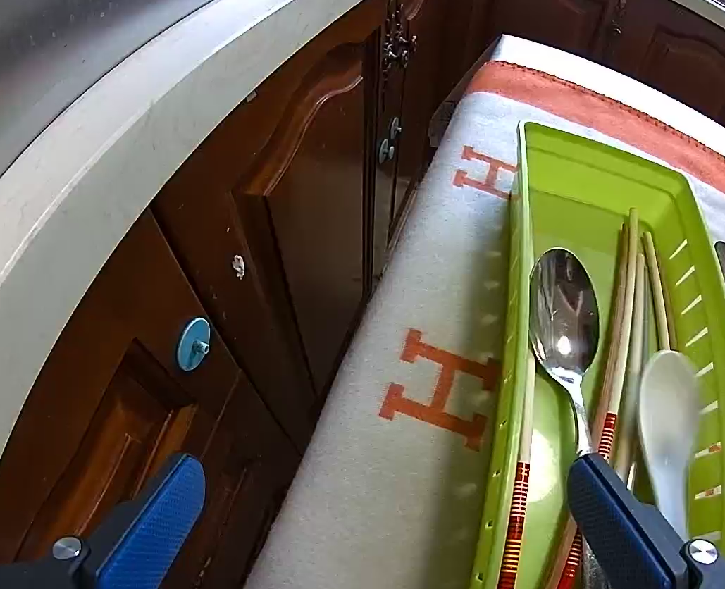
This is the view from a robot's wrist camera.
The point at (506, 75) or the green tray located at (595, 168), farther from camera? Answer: point at (506, 75)
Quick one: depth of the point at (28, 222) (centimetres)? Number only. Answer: 11.5
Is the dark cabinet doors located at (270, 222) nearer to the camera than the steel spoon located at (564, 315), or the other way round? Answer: steel spoon
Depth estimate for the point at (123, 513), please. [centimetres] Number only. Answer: 7.4
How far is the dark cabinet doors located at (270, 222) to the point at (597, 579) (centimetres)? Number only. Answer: 33.1
